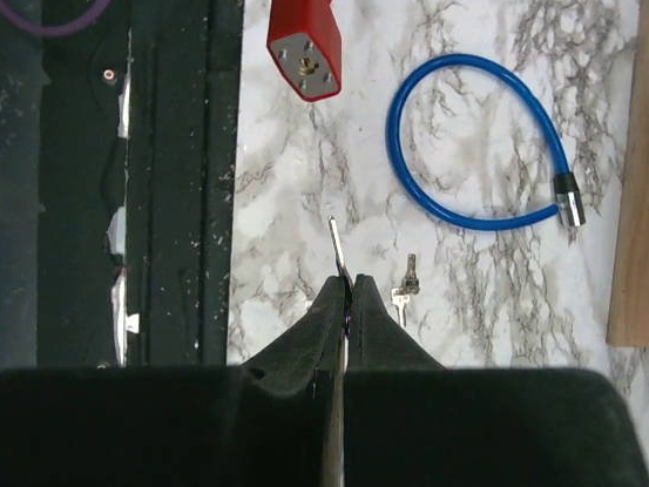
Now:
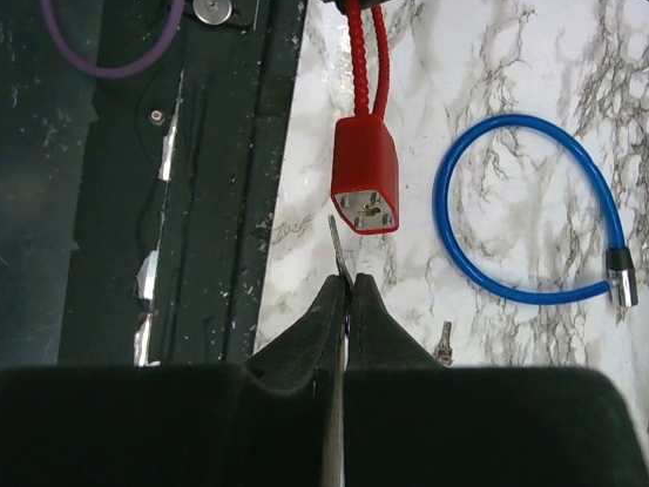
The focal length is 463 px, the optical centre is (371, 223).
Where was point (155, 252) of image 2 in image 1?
[123, 209]
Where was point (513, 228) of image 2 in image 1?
[465, 162]
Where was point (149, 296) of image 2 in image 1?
[121, 251]
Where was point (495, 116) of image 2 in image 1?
[438, 57]
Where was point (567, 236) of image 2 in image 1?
[515, 166]
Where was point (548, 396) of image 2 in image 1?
on the gripper
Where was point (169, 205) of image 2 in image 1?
[132, 162]
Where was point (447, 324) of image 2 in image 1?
[412, 256]
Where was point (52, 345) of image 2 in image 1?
[29, 306]
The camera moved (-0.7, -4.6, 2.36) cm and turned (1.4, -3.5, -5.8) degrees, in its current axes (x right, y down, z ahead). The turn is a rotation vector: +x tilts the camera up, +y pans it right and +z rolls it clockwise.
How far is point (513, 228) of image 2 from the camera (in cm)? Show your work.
Match in image 1: (465, 162)
Lens distortion: small
With the camera's turn undone = (465, 162) rotated by (-1.4, 3.5, 5.8) degrees = (500, 184)
Disparity in y = 184 - 228 = -44 px
Pixels from centre = 184 - 223 = -39 px
Depth = (focal length * move down - pixels from centre * move ahead) / disparity = (463 * (-4.6) - (-39) * 2.36) / (-44) = (-2129.8 - (-92.04)) / (-44) = -2037.76 / (-44) = 46.3 cm
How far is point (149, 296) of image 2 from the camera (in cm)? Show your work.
Match in image 1: (121, 251)
Lens distortion: small
With the camera's turn undone = (121, 251) rotated by (-1.4, 3.5, 5.8) degrees = (154, 238)
Disparity in y = 238 - 296 = -58 px
Pixels from centre = 238 - 223 = 15 px
Depth = (focal length * move down - pixels from centre * move ahead) / disparity = (463 * (-4.6) - 15 * 2.36) / (-58) = (-2129.8 - 35.4) / (-58) = -2165.2 / (-58) = 37.3 cm
